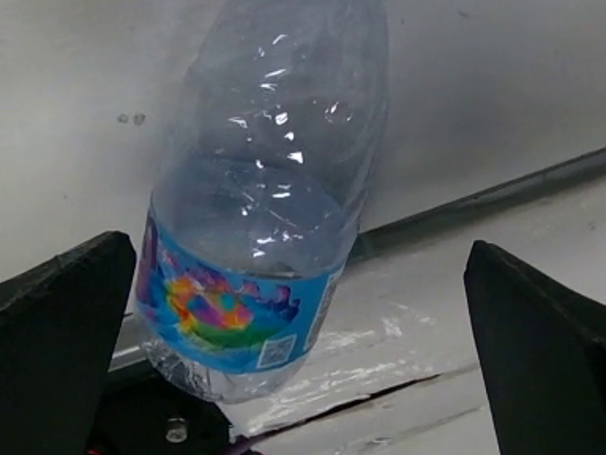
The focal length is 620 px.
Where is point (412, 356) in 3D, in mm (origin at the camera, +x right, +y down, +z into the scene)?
(52, 60, 295)

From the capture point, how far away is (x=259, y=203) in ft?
0.552

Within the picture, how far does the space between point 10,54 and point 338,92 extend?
0.101m

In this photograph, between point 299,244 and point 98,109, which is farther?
point 98,109

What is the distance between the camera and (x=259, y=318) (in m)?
0.178

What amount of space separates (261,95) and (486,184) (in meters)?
0.114

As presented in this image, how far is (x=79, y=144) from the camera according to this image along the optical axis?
0.207m

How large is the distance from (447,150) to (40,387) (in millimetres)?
164

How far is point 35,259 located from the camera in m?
0.239

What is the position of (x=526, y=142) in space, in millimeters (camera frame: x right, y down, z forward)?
(84, -32, 227)

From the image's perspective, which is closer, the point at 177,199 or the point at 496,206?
the point at 177,199

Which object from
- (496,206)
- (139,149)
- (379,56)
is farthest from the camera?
(496,206)

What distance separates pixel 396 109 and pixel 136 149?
0.090 m

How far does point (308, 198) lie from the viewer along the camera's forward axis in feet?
0.551

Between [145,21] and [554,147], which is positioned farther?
[554,147]

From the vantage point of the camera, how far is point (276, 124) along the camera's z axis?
163mm

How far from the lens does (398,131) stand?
218 millimetres

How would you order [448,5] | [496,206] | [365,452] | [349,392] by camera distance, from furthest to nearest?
[365,452], [349,392], [496,206], [448,5]

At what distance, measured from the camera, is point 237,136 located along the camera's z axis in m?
0.165

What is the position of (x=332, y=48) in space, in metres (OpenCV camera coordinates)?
(0.008, -0.046, 0.157)

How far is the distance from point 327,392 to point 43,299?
221mm

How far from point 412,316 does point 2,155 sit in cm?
17.5

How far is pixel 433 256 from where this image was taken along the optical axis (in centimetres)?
25.2
